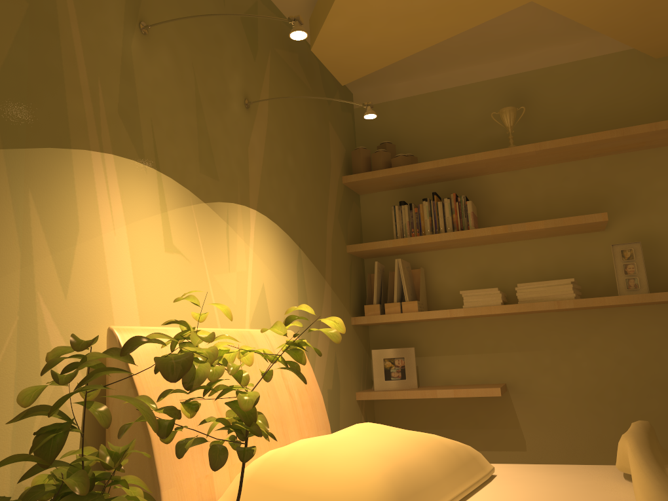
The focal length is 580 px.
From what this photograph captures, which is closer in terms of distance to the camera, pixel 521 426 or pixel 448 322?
pixel 521 426

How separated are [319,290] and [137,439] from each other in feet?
5.01

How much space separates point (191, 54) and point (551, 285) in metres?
1.99

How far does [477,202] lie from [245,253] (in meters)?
1.63

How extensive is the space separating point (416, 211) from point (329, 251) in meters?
0.57

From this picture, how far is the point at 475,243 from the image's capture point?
318cm

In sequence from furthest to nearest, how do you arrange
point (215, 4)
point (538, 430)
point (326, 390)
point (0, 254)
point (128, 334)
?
point (538, 430), point (326, 390), point (215, 4), point (128, 334), point (0, 254)

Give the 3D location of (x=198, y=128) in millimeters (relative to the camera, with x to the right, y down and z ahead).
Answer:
(-459, -413, 1971)

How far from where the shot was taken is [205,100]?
2036mm

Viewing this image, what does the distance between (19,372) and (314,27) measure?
1.94 meters

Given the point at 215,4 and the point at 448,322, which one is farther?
the point at 448,322

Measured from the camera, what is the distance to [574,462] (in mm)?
2943

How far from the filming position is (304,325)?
259 cm

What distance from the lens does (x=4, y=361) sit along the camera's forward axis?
119 centimetres

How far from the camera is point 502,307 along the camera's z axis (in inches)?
114

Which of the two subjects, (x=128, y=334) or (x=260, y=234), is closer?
(x=128, y=334)

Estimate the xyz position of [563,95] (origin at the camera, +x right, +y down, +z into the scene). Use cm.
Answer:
(127, -85, 321)

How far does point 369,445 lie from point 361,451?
72 millimetres

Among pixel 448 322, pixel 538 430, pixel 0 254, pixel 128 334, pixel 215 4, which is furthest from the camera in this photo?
pixel 448 322

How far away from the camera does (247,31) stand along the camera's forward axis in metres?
2.40

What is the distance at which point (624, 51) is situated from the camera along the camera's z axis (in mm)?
3126

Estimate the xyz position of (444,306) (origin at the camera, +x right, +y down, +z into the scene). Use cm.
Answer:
(63, 32, 329)

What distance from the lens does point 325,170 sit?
10.0ft
